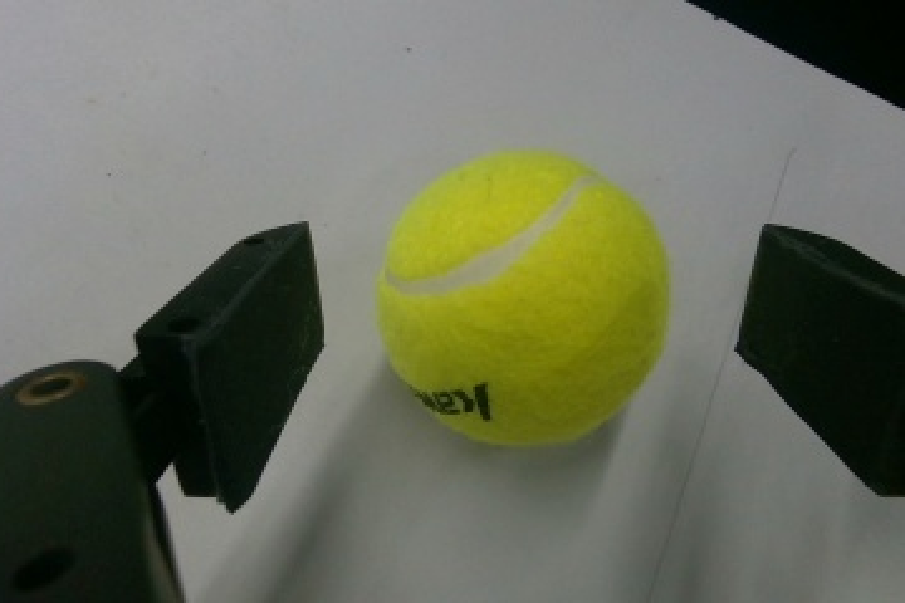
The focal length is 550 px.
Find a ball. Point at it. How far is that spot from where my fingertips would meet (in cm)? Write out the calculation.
Where the fingertips would meet: at (521, 277), depth ≈ 10.8 cm
Ball: at (524, 297), depth ≈ 9.7 cm
Ahead = object depth - fingertip depth = 9.7 - 10.8 = -1.1 cm
Right of the fingertips ≈ 0.0 cm
Down from the fingertips ≈ 0.4 cm
Distance = sqrt(ahead^2 + right^2 + down^2) = sqrt((-1.1)^2 + 0.0^2 + 0.4^2) = 1.2 cm
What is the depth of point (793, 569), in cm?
14.7
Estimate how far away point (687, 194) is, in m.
0.202
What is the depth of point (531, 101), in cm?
20.7
